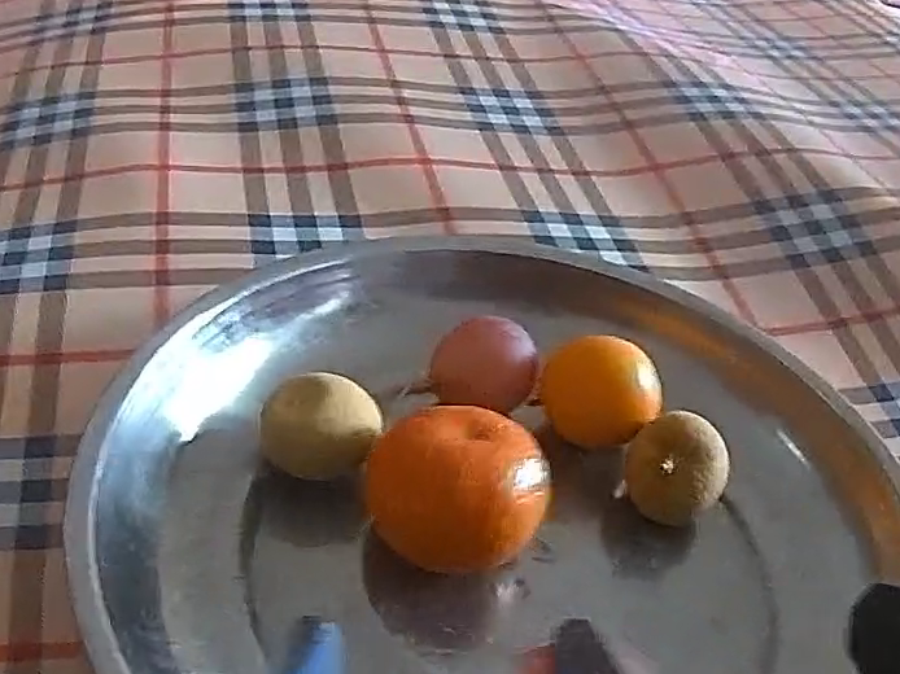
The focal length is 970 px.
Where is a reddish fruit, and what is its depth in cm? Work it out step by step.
Pixel: (485, 362)
Endpoints: (432, 354), (539, 372)
Apparent size = sqrt((539 - 432)^2 + (372 - 354)^2) = 109 px
True size ≈ 3.0 cm
Depth = focal length * true size / apparent size = 970 * 3.0 / 109 = 26.7 cm
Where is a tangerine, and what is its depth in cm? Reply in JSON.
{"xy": [457, 488], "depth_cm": 21.7}
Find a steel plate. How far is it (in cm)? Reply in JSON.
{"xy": [123, 432], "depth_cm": 21.8}
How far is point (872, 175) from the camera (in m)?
0.400
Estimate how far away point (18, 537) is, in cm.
21.8
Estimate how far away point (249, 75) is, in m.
0.399
